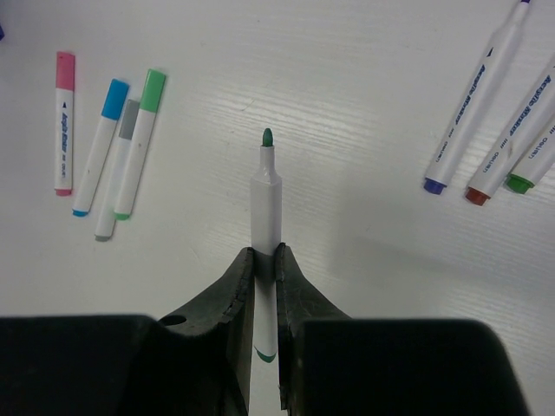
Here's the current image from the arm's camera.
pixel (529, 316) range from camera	0.19 m
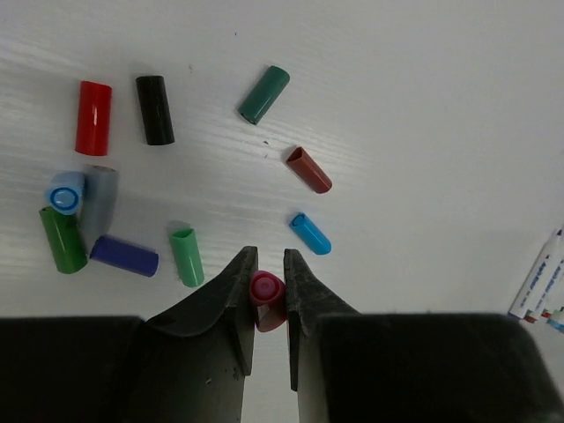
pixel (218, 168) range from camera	0.18 m
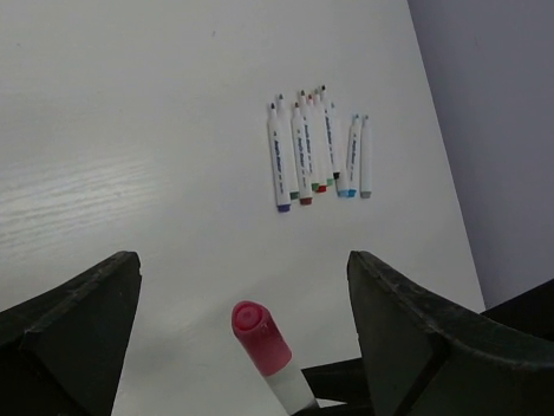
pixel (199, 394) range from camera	0.36 m
